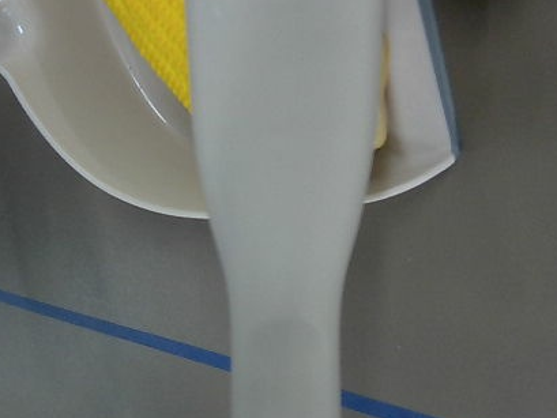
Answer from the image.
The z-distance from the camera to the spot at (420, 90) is 249 mm.
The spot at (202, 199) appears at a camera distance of 265 mm.
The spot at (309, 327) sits 121 mm from the camera.
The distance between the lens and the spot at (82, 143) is 284 mm.
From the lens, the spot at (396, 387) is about 308 mm away.
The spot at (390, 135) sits 260 mm from the camera.
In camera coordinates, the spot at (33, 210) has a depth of 407 mm.
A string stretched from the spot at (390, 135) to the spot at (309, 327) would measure 154 mm.
